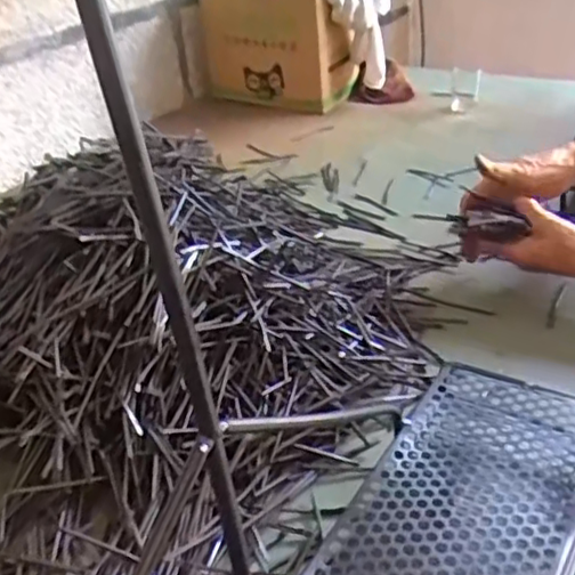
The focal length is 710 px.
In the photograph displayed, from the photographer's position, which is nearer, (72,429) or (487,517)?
(487,517)

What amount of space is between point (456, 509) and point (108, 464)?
1.003ft

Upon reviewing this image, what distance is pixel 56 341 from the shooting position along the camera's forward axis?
0.63 metres

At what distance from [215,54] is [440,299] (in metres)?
0.93

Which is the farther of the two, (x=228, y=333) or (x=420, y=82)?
(x=420, y=82)

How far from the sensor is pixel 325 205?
1126mm

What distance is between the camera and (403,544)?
1.551 feet

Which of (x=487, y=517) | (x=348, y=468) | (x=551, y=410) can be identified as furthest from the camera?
(x=348, y=468)

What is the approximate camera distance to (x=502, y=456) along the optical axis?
0.53 meters

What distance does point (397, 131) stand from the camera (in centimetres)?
132.7

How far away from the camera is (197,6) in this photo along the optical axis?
1.50 meters

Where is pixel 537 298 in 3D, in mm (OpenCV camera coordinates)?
(302, 13, 856)

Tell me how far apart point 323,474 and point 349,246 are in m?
0.42

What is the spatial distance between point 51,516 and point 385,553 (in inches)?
12.10

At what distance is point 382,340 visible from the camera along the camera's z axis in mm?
753

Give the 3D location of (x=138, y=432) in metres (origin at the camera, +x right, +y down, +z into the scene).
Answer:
(-0.125, 0.122, 0.596)

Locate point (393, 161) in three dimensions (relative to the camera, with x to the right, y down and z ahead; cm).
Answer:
(18.4, -21.9, 123.7)

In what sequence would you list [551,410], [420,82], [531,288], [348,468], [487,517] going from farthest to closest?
[420,82], [531,288], [348,468], [551,410], [487,517]

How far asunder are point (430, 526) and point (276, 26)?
46.60 inches

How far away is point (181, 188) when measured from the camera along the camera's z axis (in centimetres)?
75.6

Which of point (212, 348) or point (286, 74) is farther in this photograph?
point (286, 74)

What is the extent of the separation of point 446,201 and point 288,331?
49.9 cm

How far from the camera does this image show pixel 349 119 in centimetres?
142.2
